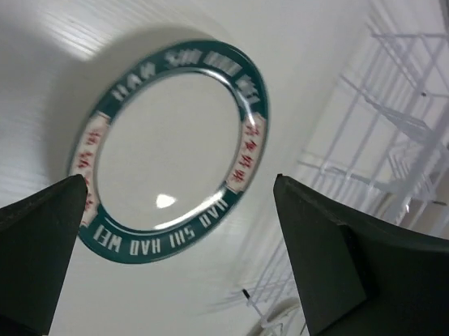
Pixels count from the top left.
Can the hand, opened 400 millimeters, get around the plate at column 168, row 151? Return a boolean.
True
What distance is the plate at column 168, row 151 from the camera at, in millimeters? Just the number.
240
Give the 3D distance separating the plate at column 168, row 151 and the dish rack at column 376, row 155. I need it in millimeters. Just the number.
424
